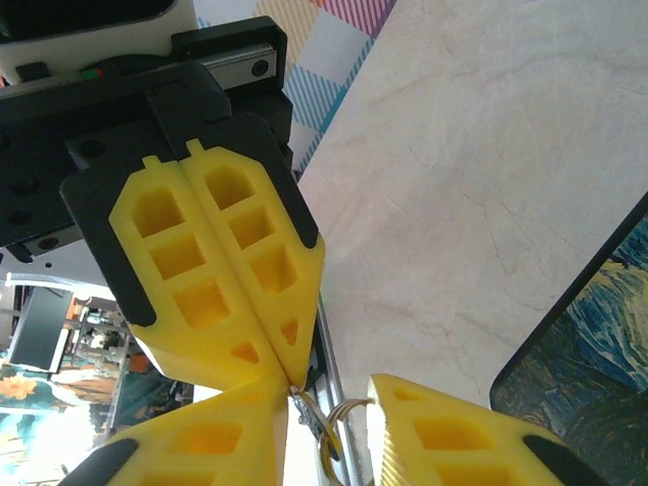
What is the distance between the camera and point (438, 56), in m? 0.419
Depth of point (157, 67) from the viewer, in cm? 11.4
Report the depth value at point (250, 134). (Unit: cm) 10.3
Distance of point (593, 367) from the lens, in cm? 13.6
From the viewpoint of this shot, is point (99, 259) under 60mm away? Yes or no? no
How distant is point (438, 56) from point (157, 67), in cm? 37.6
